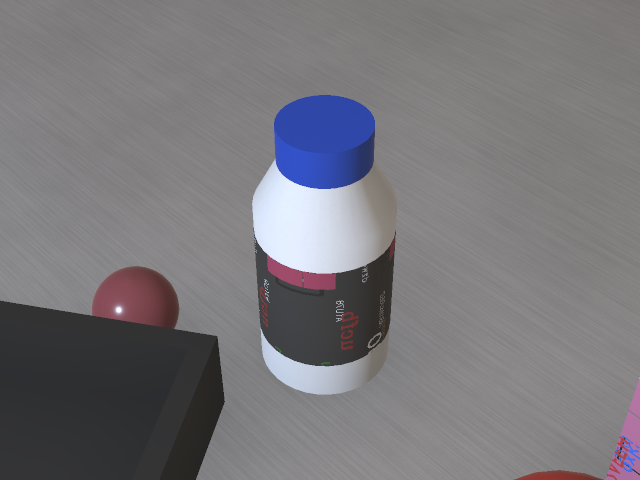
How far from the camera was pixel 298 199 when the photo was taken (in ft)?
0.929

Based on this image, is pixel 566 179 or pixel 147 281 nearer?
pixel 147 281

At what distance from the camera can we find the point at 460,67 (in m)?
0.489

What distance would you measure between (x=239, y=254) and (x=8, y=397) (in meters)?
0.106

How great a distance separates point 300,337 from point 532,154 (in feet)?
0.568

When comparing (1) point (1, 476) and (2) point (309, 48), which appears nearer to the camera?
(1) point (1, 476)

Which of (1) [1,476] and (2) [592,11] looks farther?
(2) [592,11]

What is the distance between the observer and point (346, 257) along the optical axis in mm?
289

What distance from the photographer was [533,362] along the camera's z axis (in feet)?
1.118

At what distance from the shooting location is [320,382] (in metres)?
0.326

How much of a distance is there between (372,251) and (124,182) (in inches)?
6.50

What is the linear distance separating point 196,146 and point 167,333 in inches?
5.94

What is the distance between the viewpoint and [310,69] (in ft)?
1.601

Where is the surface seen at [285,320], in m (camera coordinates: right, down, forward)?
(-0.011, 0.026, 0.311)

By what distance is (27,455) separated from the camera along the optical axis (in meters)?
0.309

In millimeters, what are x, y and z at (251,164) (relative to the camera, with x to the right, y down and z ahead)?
(-31, -34, 429)

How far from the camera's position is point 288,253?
0.290 metres
